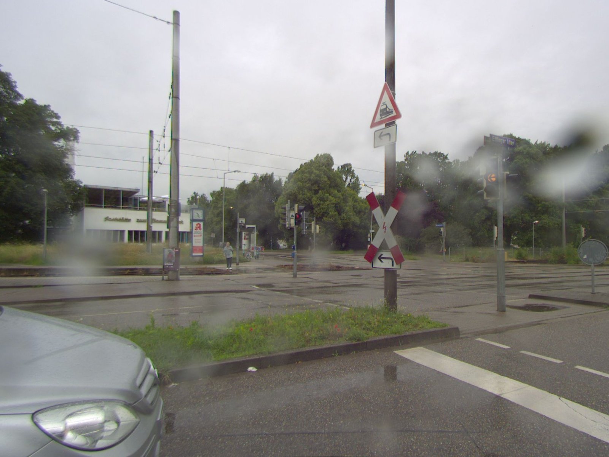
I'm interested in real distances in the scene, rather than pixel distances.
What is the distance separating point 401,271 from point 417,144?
6.94ft

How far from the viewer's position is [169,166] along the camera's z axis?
1564 centimetres

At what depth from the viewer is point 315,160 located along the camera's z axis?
210 feet

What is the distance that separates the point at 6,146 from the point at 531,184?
64.3 metres

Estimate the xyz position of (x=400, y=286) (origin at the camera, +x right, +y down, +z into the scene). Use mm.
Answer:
(1691, 975, 6454)

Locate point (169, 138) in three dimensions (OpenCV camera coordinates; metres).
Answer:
(-5.45, -3.51, 15.72)

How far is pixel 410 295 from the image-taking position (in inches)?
250

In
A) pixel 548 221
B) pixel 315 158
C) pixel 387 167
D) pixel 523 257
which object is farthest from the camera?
pixel 387 167

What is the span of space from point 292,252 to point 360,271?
36.4 feet

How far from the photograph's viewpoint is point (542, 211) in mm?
47397

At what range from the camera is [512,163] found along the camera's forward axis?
49.4m

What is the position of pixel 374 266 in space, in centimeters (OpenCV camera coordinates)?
(129, 67, 679)

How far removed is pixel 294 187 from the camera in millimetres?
60444

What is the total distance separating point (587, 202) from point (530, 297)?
56.5 metres

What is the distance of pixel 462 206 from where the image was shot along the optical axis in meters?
50.7

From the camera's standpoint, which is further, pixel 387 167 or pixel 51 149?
pixel 387 167

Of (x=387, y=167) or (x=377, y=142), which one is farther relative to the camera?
(x=387, y=167)

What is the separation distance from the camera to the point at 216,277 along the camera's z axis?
15.6 m

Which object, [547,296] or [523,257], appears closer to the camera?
[547,296]

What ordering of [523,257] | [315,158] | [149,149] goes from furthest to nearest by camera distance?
[315,158] → [523,257] → [149,149]

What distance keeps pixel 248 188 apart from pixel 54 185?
41.3m

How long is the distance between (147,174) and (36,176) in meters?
21.4

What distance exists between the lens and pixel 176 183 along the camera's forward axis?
52.1ft
